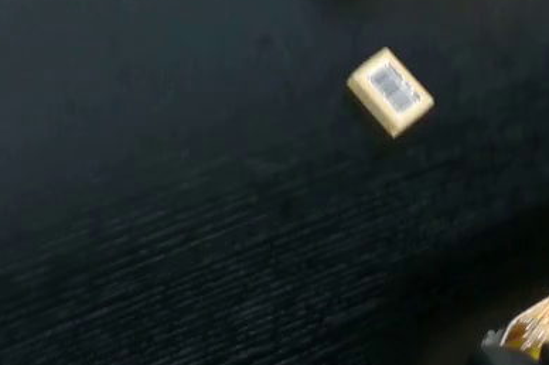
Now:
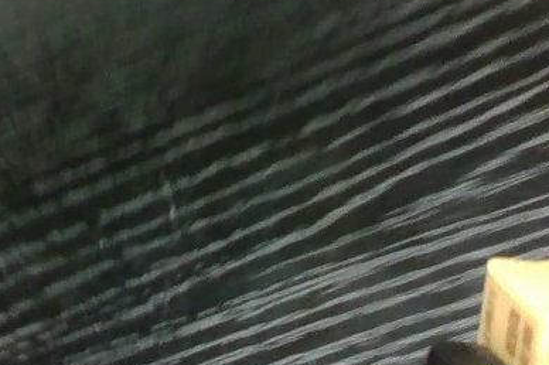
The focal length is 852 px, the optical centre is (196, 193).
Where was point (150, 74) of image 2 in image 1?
out of view
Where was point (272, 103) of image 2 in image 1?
[322, 8]
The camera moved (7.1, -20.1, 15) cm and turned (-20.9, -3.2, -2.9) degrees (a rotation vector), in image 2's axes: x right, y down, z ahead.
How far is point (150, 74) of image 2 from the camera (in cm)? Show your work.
Match in image 1: out of view, so can't triangulate
Depth ≈ 18.9 cm
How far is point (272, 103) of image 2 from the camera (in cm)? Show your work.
Match in image 1: (322, 8)
Lens distortion: small
With the camera's turn undone = (322, 8) rotated by (20.9, 3.2, 2.9) degrees = (417, -358)
Disparity in y = -358 − 103 = -461 px
Pixels from centre = -358 − 193 = -551 px
Depth = (focal length × move down − pixels from centre × move ahead) ÷ disparity = (852 × (-20.1) − (-551) × 15) ÷ (-461) = (-17125.2 − (-8265)) ÷ (-461) = -8860.2 ÷ (-461) = 19.2 cm
